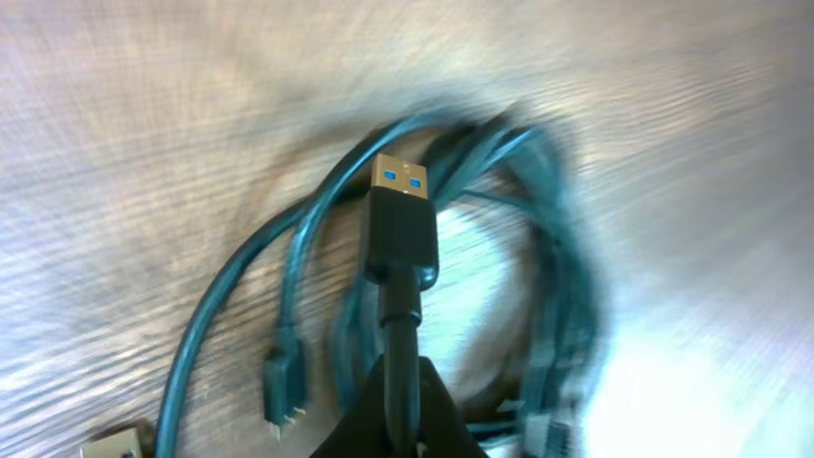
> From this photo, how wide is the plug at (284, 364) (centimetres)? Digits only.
1.3
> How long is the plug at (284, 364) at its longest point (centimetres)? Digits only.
3.0
